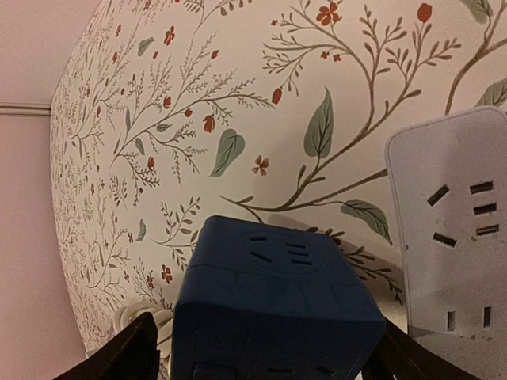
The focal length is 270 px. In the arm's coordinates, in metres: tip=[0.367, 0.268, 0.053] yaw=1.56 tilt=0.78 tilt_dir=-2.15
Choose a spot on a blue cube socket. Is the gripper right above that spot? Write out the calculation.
Blue cube socket: pixel (273, 305)
Where the gripper would land: (257, 327)
Offset right in the picture: about 0.023 m
Offset up in the picture: about 0.025 m
Picture right, in the arm's axes = (cos(yaw), sin(yaw)) = (cos(1.56), sin(1.56)) = (0.011, 1.000)
Picture up, in the arm's axes = (-sin(yaw), cos(yaw)) = (-1.000, 0.011)
Move = offset right * picture right + offset up * picture up = 0.023 * (0.011, 1.000) + 0.025 * (-1.000, 0.011) = (-0.025, 0.023) m
Goal = tip + move = (0.367, 0.268) + (-0.025, 0.023) = (0.342, 0.291) m
Length of the move = sqrt((-0.025)^2 + 0.023^2) = 0.034 m
Lined up (within 0.02 m)? 0.034 >= 0.02, so no
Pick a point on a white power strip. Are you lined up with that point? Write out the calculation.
White power strip: pixel (446, 162)
Where the gripper would land: (257, 327)
Offset right in the picture: about 0.059 m
Offset up in the picture: about 0.061 m
Picture right, in the arm's axes = (cos(yaw), sin(yaw)) = (cos(1.56), sin(1.56)) = (0.011, 1.000)
Picture up, in the arm's axes = (-sin(yaw), cos(yaw)) = (-1.000, 0.011)
Move = offset right * picture right + offset up * picture up = 0.059 * (0.011, 1.000) + 0.061 * (-1.000, 0.011) = (-0.060, 0.060) m
Goal = tip + move = (0.367, 0.268) + (-0.060, 0.060) = (0.307, 0.328) m
Length of the move = sqrt((-0.060)^2 + 0.060^2) = 0.085 m
Lined up (within 0.02 m)? 0.085 >= 0.02, so no
